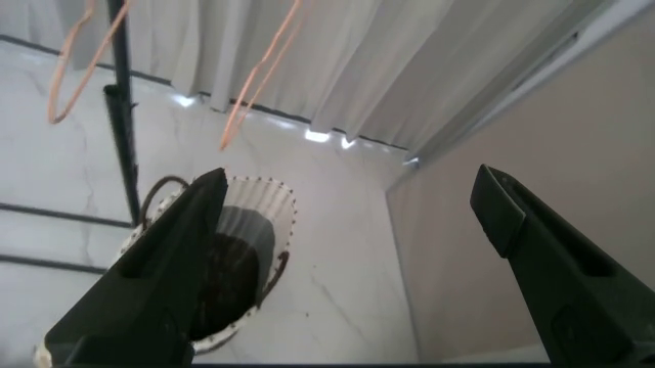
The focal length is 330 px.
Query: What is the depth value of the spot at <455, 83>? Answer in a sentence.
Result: Looking through the camera, the spot at <455, 83> is about 152.9 centimetres away.
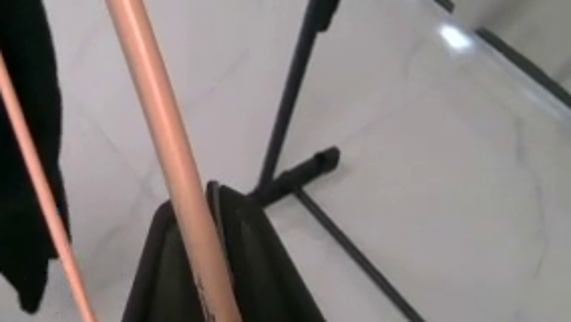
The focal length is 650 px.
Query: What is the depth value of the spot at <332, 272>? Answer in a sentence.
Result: Looking through the camera, the spot at <332, 272> is about 126.8 centimetres away.
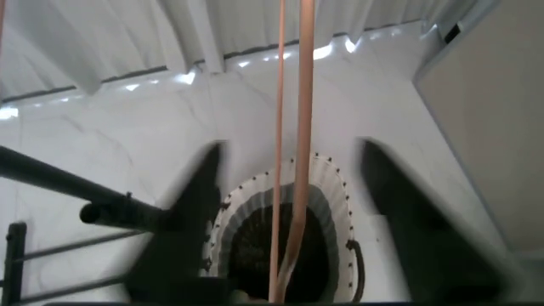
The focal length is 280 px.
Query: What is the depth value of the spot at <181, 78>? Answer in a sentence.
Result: Looking through the camera, the spot at <181, 78> is about 123.4 centimetres away.
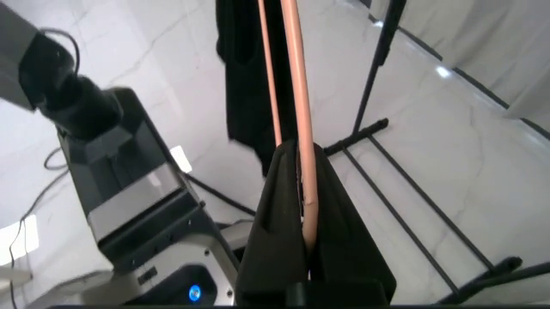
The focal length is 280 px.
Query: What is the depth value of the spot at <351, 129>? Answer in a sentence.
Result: Looking through the camera, the spot at <351, 129> is about 135.2 centimetres away.
